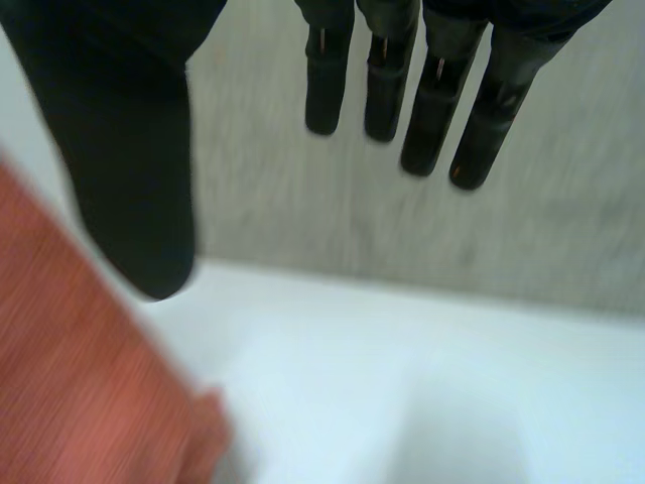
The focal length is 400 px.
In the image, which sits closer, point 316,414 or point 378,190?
point 316,414

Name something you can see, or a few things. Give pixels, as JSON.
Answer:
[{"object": "towel", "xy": [71, 353]}]

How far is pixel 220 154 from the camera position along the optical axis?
30.96 inches

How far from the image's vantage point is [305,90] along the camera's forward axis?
0.694 m

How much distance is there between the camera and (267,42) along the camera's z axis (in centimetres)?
69.7

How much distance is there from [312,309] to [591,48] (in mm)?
529

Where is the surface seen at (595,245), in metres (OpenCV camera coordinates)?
(0.402, 0.010, 0.573)

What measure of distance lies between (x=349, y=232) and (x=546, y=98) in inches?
14.33

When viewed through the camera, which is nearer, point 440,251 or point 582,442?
point 582,442

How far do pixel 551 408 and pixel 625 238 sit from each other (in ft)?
1.014

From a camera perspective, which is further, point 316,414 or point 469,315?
point 469,315

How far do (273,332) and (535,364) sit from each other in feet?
1.076

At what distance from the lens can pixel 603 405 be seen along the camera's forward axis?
0.405m

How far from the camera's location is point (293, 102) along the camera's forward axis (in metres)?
0.703

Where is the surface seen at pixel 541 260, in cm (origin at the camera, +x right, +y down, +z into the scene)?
(34.2, 3.4, 60.5)

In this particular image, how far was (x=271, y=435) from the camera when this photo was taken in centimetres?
35.7

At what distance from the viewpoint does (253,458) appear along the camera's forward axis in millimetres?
340

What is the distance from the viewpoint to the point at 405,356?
18.84 inches
